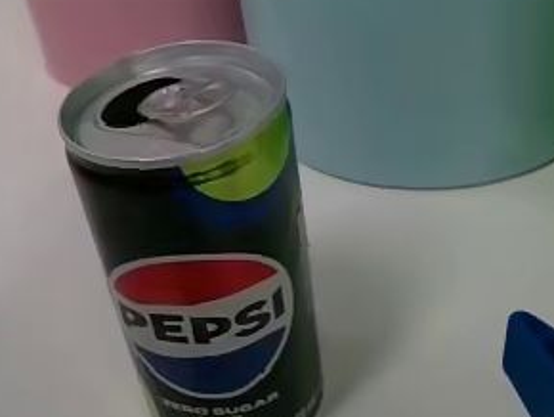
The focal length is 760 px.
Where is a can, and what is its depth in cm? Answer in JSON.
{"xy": [191, 190], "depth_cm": 15.3}
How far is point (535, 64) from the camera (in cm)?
26.3
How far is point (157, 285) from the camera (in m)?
0.168
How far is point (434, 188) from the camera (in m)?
0.289
